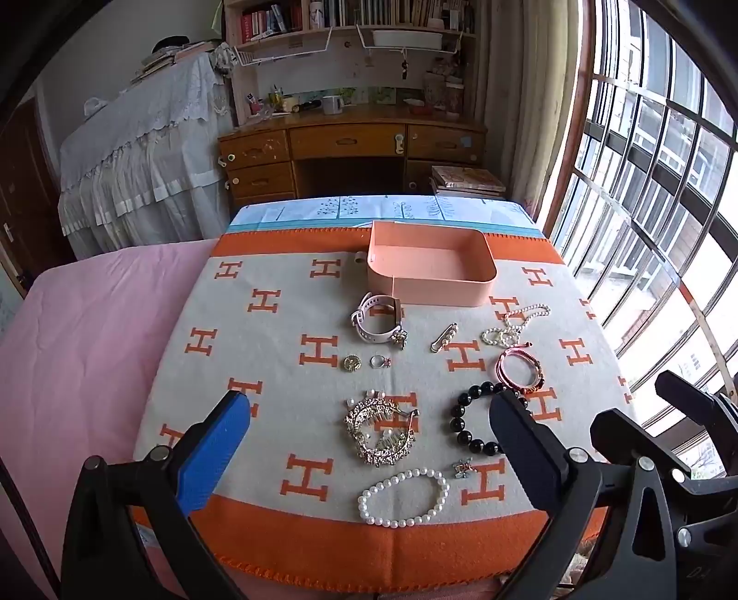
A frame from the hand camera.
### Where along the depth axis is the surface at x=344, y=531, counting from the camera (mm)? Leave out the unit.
203

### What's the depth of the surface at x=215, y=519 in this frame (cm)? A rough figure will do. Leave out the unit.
20

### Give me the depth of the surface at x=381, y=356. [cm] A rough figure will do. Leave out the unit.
33

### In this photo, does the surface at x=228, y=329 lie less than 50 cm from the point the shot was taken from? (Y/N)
Y

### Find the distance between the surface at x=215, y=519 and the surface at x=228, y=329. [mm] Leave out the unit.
249

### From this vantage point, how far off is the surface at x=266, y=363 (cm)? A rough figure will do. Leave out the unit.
33

